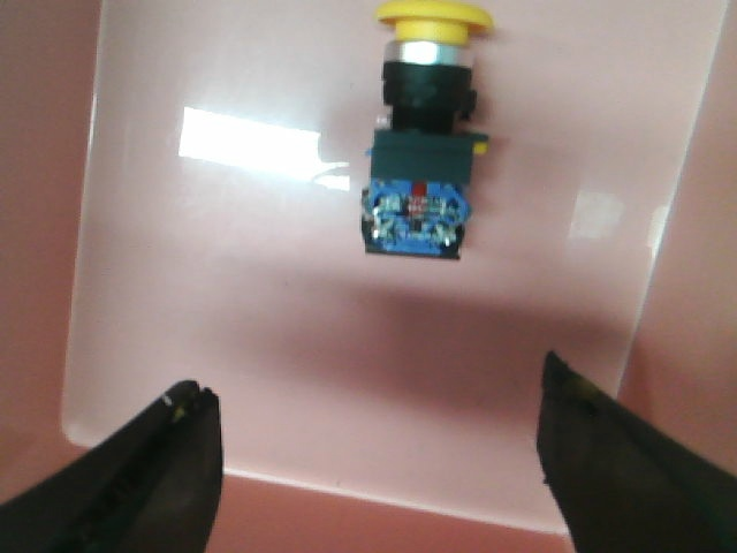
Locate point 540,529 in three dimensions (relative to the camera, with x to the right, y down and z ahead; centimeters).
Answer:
(7.4, 11.2, 24.1)

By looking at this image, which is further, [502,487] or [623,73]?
[502,487]

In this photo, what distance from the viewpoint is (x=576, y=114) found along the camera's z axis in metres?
0.21

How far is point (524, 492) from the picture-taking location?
238 mm

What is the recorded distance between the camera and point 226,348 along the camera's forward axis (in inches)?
8.85

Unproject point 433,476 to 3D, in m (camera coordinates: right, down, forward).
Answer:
(0.028, 0.088, 0.236)

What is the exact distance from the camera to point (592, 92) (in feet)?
0.68

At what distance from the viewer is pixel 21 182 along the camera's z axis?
18.1cm

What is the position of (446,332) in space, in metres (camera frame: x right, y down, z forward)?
(0.032, 0.027, 0.224)

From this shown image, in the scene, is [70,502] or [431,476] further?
[431,476]

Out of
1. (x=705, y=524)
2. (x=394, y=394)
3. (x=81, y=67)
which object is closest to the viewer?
(x=705, y=524)

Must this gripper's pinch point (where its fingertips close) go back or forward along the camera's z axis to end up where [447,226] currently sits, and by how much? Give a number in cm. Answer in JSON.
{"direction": "forward", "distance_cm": 6.8}

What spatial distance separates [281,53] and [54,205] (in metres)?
0.10

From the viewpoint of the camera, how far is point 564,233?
21.7 centimetres

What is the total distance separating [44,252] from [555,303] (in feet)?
0.62

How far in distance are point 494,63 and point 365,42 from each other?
0.155 ft

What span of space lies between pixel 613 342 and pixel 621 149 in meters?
0.07

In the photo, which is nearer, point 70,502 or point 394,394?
point 70,502

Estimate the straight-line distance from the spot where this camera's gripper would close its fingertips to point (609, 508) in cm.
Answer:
4.6

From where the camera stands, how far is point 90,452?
8.7cm

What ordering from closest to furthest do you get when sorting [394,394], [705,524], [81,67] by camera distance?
[705,524]
[81,67]
[394,394]

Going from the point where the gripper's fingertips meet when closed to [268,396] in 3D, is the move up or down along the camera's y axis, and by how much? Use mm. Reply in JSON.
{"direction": "down", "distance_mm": 22}

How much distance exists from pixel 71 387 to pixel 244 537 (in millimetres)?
91

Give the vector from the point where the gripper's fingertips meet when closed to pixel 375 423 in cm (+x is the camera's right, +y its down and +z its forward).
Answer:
(0.1, 3.3, 11.5)

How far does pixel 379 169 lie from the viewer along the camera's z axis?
0.590ft

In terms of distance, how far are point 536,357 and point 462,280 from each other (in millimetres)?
43

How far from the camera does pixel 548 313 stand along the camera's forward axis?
0.22 m
